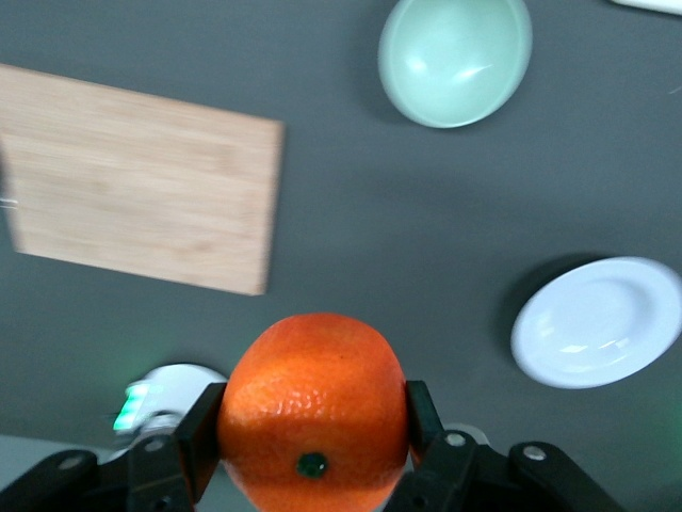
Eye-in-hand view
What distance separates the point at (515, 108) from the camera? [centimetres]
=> 46.5 cm
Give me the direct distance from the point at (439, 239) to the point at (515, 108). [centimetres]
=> 17.9 cm
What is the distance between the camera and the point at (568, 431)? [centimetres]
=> 70.8 cm
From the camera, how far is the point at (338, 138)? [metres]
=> 0.487 m
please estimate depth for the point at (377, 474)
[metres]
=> 0.125 m
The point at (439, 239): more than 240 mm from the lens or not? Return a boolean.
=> True
